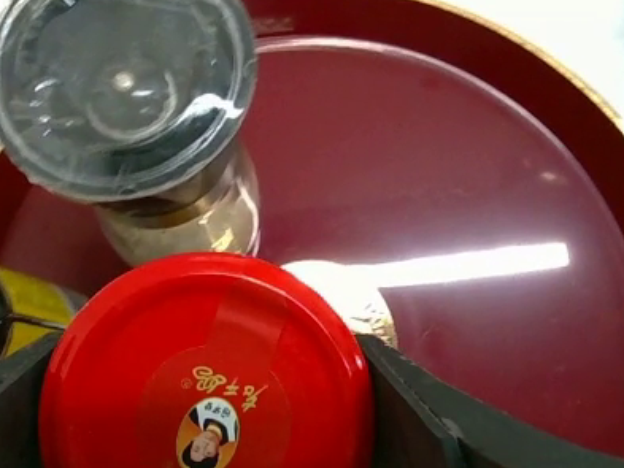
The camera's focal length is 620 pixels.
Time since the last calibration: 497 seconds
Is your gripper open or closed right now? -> Open, around the red-lidded jar
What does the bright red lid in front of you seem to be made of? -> Shiny plastic
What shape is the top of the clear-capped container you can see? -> The top of the container is round.
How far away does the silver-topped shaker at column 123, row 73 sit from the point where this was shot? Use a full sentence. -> Along the camera's viewing axis, the silver-topped shaker at column 123, row 73 is 13.5 centimetres out.
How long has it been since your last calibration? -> 497 seconds
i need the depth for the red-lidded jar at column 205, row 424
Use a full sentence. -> From the viewpoint of this photo, the red-lidded jar at column 205, row 424 is 10.2 centimetres away.
